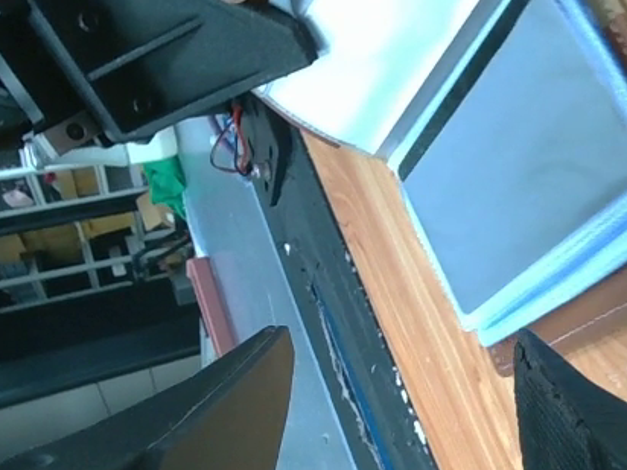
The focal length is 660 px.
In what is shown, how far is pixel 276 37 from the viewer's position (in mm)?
189

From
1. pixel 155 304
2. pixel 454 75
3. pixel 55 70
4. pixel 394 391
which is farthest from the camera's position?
pixel 155 304

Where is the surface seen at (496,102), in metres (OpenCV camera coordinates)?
(0.047, -0.034, 0.163)

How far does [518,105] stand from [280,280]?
346 mm

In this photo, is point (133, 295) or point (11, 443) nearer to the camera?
point (11, 443)

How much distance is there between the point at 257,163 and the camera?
1.464 feet

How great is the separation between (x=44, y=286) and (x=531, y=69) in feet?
17.23

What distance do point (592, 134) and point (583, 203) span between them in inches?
0.66

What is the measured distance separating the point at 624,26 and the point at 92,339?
4971 mm

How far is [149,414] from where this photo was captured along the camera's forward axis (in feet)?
0.31

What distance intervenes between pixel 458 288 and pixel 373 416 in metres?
0.18

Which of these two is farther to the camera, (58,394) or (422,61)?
(58,394)

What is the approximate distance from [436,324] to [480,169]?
0.10 metres

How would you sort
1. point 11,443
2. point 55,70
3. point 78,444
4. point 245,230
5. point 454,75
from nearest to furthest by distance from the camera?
1. point 78,444
2. point 454,75
3. point 55,70
4. point 245,230
5. point 11,443

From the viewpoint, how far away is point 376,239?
0.30 meters

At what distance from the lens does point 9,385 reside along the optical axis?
4.21 metres

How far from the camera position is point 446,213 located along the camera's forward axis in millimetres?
194

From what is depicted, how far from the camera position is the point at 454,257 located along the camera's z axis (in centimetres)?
19.7

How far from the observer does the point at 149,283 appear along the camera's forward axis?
5211mm

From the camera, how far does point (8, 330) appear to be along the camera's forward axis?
481.9cm

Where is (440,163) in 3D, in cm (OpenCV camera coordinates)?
(3.8, -2.1, 19.0)

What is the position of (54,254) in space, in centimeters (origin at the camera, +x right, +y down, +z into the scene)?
(-181.9, 14.7, 504.8)

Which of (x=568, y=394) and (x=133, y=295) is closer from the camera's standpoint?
(x=568, y=394)
